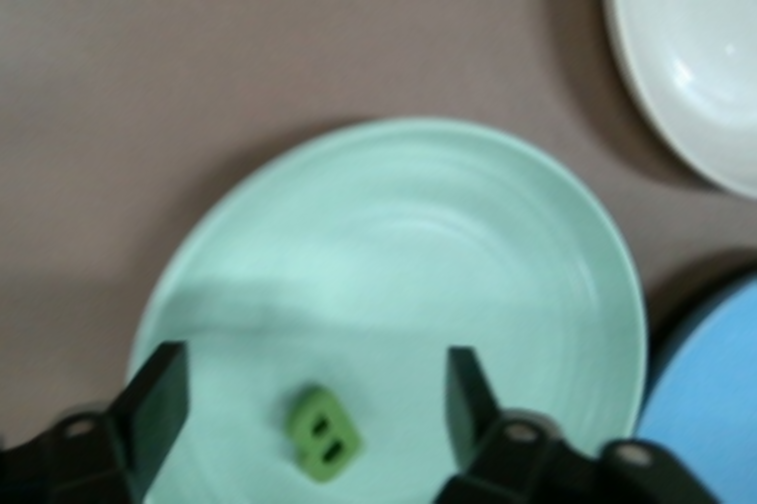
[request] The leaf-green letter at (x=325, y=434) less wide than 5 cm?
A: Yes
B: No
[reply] A
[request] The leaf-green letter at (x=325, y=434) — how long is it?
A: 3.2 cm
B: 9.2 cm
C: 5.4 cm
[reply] A
